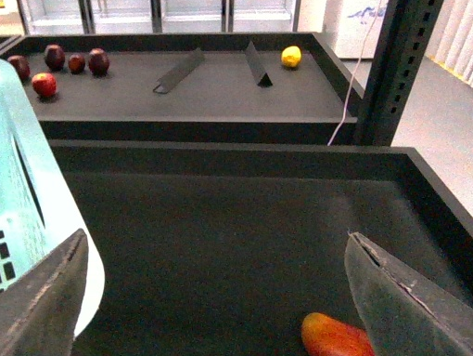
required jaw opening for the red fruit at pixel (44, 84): 0.071 m
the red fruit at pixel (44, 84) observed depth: 1.102 m
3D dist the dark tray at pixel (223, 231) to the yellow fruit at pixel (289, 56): 0.823 m
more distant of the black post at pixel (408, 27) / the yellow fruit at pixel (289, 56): The yellow fruit
